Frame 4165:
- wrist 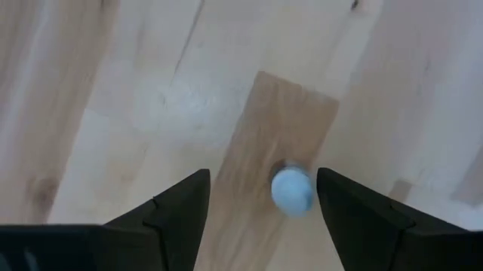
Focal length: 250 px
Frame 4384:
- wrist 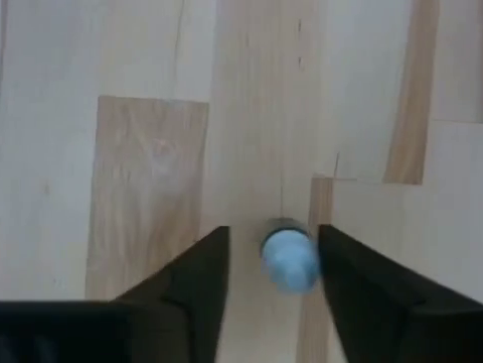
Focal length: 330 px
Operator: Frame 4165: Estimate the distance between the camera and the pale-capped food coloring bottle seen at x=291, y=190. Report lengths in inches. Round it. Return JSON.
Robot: {"result_in": 4}
